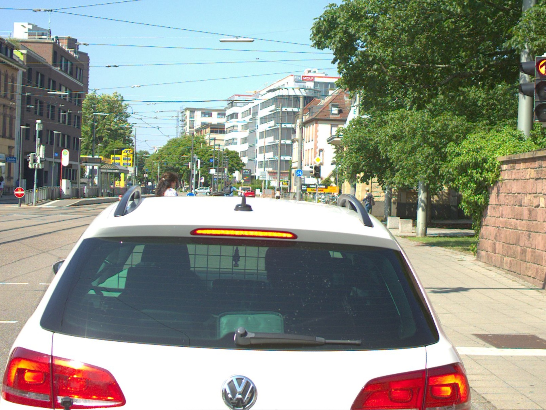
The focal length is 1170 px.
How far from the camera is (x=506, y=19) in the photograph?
27128 mm

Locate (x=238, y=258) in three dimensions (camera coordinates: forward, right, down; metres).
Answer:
(3.84, -0.11, 0.17)

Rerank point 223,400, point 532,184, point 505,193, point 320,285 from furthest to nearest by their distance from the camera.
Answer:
1. point 505,193
2. point 532,184
3. point 320,285
4. point 223,400

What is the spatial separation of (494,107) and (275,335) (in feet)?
125

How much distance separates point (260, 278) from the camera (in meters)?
3.77

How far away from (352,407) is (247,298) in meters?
0.48

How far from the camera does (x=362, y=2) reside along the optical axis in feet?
84.3

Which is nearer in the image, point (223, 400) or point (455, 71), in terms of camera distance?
point (223, 400)

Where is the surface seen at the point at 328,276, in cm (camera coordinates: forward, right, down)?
(388, 18, 23)

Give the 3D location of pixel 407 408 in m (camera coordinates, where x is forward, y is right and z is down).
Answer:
(3.68, 0.42, 0.64)

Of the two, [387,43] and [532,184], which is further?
[387,43]

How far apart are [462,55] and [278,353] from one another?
86.9ft

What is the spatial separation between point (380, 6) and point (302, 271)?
74.0 ft

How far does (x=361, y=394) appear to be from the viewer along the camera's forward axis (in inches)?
143

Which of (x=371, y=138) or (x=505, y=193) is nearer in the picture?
(x=505, y=193)

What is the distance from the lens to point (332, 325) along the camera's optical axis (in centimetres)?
372

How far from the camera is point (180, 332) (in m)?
3.64

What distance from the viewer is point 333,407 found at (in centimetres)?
360

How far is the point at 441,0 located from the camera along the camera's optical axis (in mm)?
25145

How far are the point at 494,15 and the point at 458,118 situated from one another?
12803 mm

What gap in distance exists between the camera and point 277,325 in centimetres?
372

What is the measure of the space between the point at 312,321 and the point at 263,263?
0.28 meters

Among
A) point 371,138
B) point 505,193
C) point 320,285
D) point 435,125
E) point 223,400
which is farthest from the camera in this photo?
point 371,138
